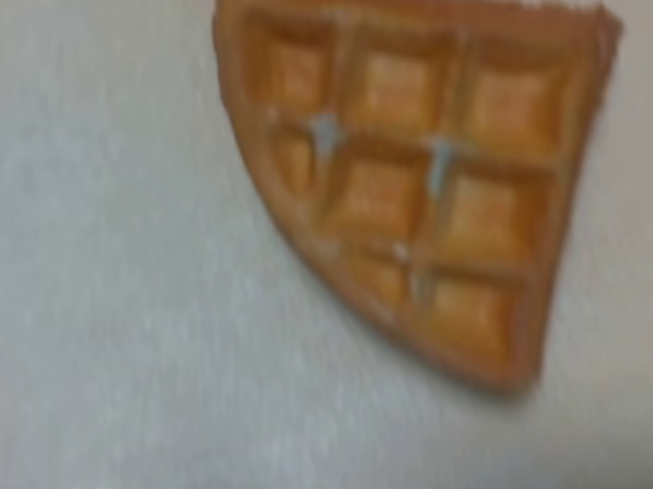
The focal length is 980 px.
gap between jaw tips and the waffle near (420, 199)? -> roughly 83mm
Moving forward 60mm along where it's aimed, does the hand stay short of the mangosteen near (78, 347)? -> I don't see the mangosteen anywhere in the frame.
